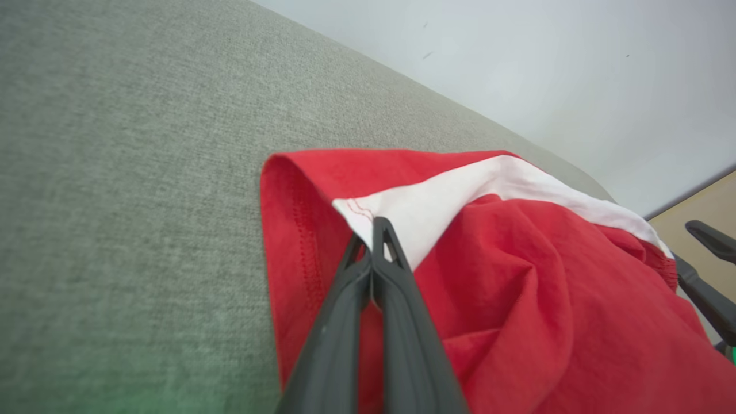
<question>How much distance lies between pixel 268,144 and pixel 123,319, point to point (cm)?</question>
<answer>8.3</answer>
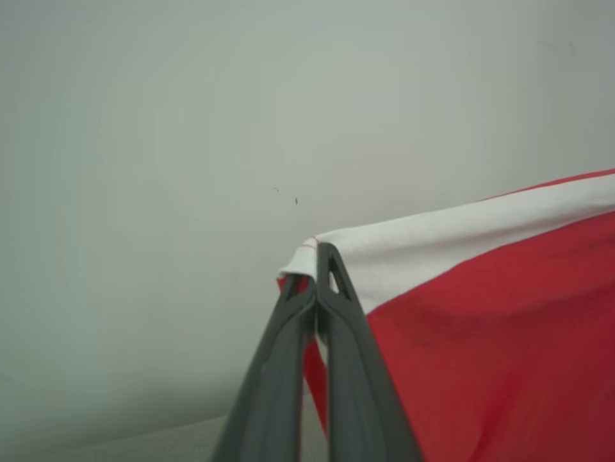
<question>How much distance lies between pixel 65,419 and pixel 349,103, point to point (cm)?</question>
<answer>57.8</answer>
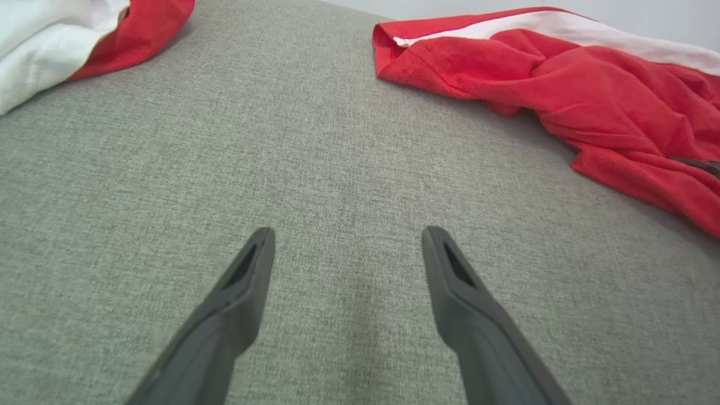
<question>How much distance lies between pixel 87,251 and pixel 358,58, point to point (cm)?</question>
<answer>20.1</answer>
